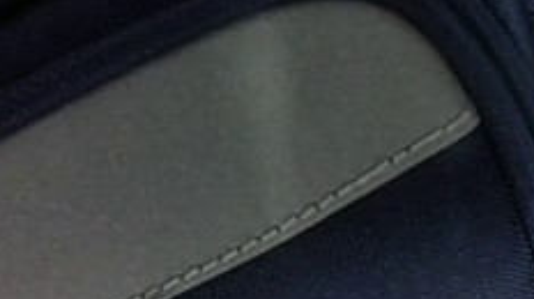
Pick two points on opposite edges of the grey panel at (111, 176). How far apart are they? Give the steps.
Actual size ≈ 3.5 cm
Opposite edges: (74, 102), (171, 295)
Size in the image = √((171 − 74)² + (295 − 102)²) = 216 px
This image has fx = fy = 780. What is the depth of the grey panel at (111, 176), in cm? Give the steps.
Distance = focal length × actual size ÷ size in the image = 780 × 3.5 ÷ 216 = 12.6 cm
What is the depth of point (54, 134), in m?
0.117
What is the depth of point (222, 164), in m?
0.123
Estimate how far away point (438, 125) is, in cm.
13.1
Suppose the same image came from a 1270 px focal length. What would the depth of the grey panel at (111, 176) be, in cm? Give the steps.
Distance = focal length × actual size ÷ size in the image = 1270 × 3.5 ÷ 216 = 20.6 cm
